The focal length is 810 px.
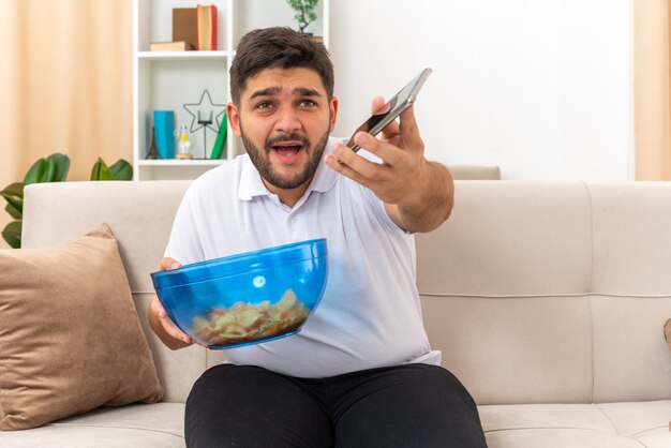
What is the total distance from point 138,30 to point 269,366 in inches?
109

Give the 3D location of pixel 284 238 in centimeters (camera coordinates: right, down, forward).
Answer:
(-10, 3, 155)

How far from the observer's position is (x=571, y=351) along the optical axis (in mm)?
1798

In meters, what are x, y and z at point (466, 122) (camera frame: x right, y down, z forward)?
(0.65, -0.50, 4.04)

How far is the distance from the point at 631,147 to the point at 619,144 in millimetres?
159

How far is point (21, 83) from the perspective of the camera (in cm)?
402

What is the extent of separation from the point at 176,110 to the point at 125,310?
8.00 feet

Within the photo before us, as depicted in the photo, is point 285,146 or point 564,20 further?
point 564,20

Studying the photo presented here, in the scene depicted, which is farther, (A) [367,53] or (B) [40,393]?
(A) [367,53]

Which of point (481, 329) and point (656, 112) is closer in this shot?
point (481, 329)

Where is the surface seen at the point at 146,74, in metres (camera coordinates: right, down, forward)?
(-0.92, -0.73, 3.94)

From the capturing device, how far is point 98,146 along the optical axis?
4160 mm

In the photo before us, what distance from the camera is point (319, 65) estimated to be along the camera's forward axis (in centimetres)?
154

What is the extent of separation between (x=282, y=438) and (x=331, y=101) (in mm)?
668

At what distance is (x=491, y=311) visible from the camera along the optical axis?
1820 mm

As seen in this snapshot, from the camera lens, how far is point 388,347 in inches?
60.2

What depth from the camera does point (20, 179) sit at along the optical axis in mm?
4027

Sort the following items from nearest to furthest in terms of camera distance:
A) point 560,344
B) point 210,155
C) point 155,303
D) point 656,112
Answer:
point 155,303
point 560,344
point 656,112
point 210,155

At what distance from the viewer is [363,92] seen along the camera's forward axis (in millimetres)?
4066

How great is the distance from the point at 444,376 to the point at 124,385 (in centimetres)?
67

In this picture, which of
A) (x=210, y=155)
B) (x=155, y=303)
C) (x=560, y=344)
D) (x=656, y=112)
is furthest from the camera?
(x=210, y=155)

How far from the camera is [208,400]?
4.59ft

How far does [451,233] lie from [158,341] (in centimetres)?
71
